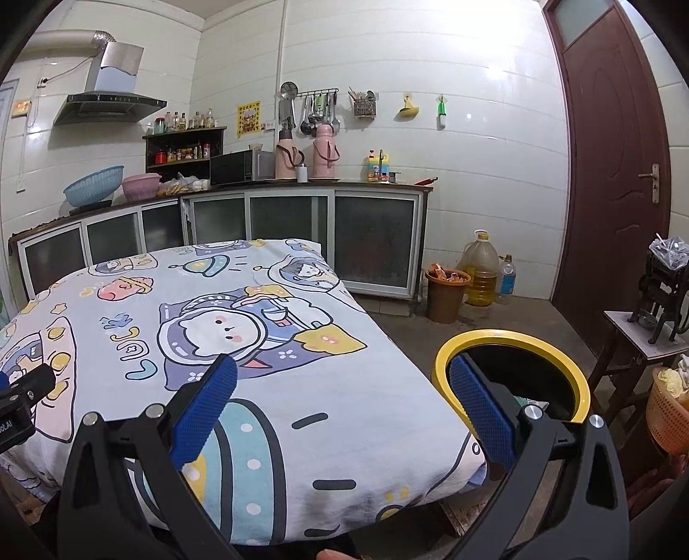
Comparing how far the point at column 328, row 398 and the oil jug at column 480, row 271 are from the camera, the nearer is the point at column 328, row 398.
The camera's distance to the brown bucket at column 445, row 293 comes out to 1.4 m.
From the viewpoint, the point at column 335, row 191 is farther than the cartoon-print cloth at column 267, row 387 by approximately 1.2 m.
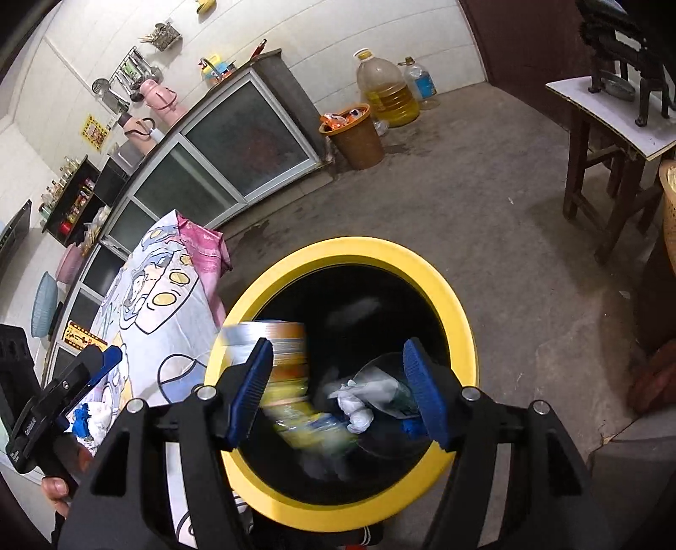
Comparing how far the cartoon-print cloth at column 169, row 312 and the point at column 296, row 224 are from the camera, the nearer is the cartoon-print cloth at column 169, row 312.
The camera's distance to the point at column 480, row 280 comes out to 0.6 m.
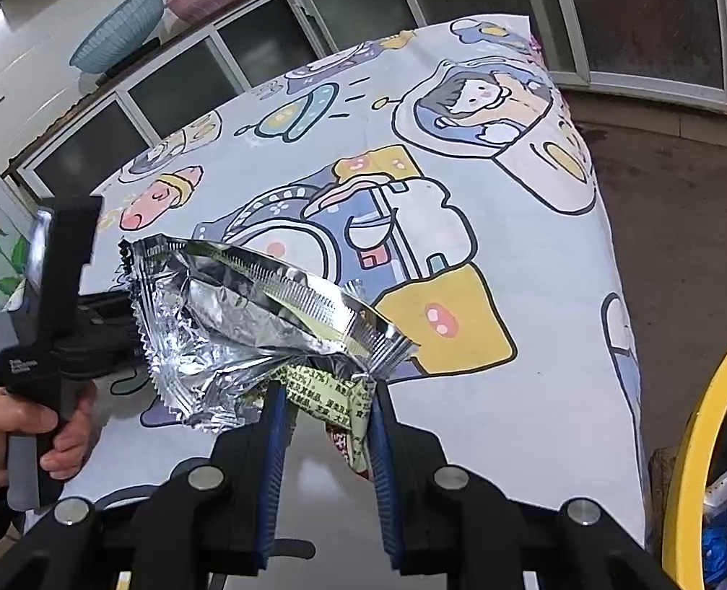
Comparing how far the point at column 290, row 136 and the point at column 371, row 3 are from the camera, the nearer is the point at column 290, row 136.
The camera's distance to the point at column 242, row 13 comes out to 1.6 m.
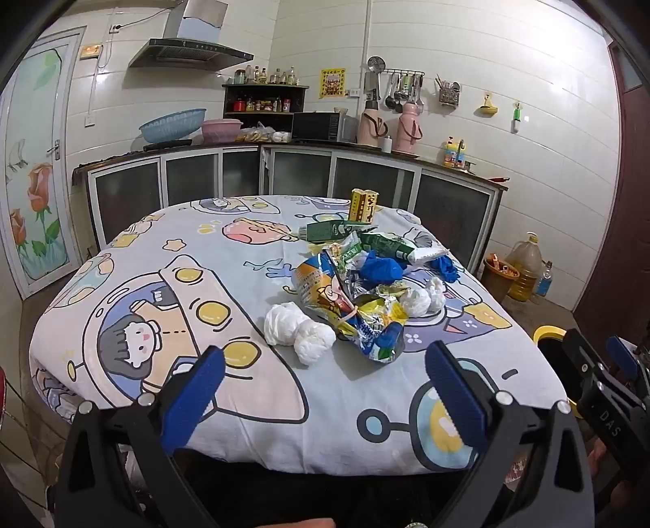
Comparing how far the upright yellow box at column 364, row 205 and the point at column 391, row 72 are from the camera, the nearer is the upright yellow box at column 364, row 205.
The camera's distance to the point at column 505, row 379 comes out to 0.2 m.
